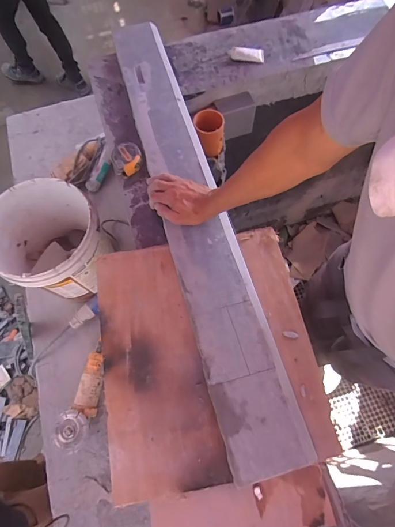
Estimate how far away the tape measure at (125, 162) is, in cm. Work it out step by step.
Endpoints: (127, 142), (127, 177)
True size ≈ 8.3 cm
Apparent size = 177 - 142 = 35 px
Focal length ≈ 320 px
Distance = focal length · true size / apparent size = 320 · 8.3 / 35 = 75.9 cm
